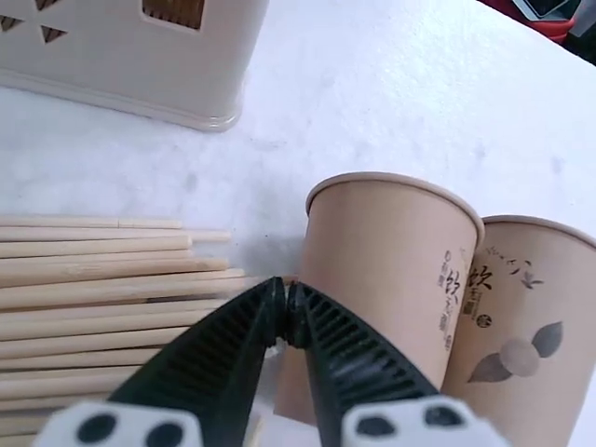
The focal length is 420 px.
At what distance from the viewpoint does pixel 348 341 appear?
103 mm

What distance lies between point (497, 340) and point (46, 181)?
191 mm

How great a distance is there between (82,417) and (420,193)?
0.12m

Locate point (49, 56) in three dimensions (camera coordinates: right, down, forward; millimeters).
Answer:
(-106, -70, 175)

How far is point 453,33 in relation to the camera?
1.094 feet

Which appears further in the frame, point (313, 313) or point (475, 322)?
point (475, 322)

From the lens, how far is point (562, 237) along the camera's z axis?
0.17 metres

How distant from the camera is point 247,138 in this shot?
222 mm

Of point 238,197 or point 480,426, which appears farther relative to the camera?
point 238,197

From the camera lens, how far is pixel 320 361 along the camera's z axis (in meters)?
0.10

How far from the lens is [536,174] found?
294 millimetres

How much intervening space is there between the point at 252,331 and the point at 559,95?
1.158ft

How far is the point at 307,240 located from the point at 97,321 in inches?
3.29

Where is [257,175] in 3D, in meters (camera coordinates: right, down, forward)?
(-0.025, -0.025, 0.215)

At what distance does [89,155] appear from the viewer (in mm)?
188

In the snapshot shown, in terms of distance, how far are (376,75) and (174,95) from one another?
142 millimetres

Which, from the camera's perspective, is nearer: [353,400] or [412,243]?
[353,400]

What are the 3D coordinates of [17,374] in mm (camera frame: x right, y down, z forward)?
(-98, 51, 142)

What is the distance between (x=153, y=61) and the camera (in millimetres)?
178

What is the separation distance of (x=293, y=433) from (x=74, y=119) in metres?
0.17

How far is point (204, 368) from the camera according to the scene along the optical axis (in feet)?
0.30

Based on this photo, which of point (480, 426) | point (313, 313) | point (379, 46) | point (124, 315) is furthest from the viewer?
point (379, 46)

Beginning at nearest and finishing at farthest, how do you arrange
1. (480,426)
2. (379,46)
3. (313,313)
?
1. (480,426)
2. (313,313)
3. (379,46)
